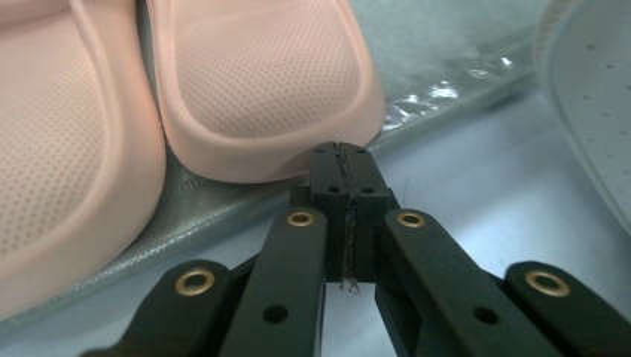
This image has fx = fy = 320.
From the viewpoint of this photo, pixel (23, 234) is 0.083 meters away.
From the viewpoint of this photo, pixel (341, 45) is 0.121 meters away.
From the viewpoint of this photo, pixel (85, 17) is 0.126 meters away.
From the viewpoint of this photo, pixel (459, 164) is 0.135 meters away.
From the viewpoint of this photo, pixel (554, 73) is 0.101 meters away.
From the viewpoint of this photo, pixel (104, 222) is 0.092 meters away.
